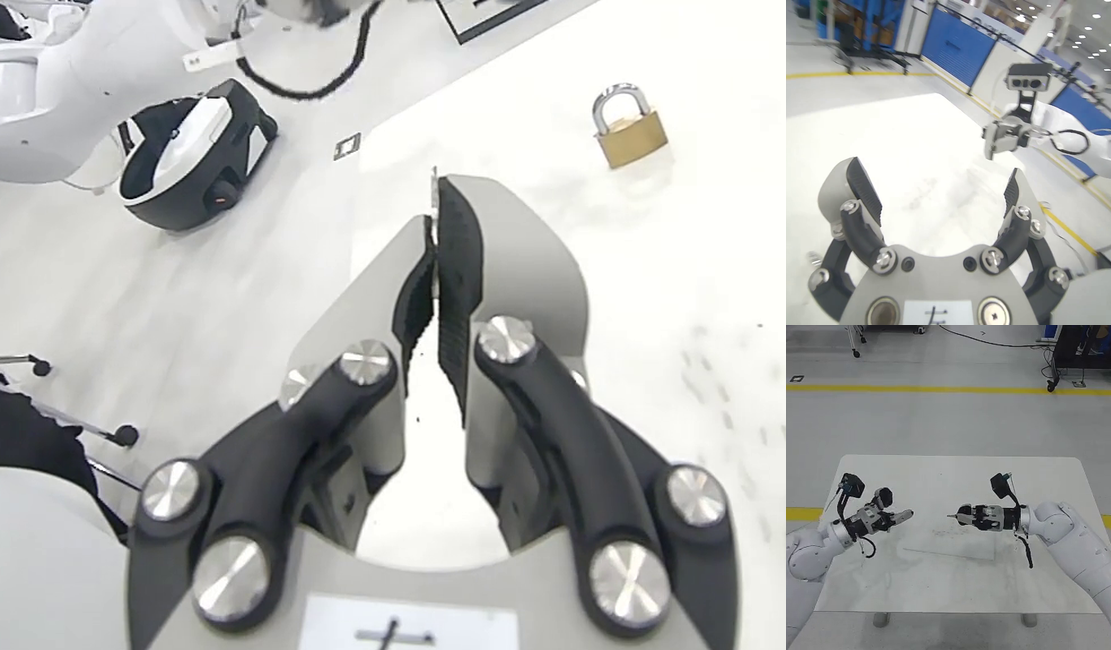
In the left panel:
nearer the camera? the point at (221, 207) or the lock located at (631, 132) the lock located at (631, 132)
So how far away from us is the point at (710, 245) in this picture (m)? 0.302 m
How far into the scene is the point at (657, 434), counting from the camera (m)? 0.273 m
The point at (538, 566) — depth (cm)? 6.5 cm
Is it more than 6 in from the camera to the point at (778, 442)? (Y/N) Y
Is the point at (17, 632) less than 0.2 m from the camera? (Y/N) N
